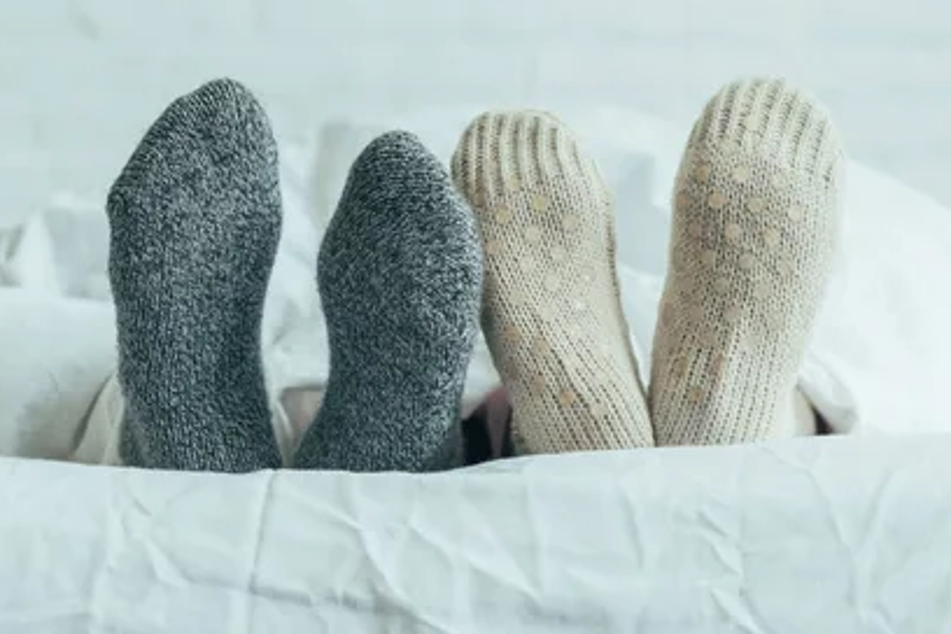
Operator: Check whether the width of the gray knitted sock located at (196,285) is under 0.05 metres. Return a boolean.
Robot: False
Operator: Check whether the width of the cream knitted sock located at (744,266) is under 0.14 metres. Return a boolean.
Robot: True
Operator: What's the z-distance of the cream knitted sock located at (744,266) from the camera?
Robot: It's roughly 1.63 metres from the lens.
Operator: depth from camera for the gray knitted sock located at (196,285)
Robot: Close to 1.51 metres.
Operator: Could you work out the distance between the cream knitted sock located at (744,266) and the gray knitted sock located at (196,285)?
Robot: It comes to 0.35 metres.
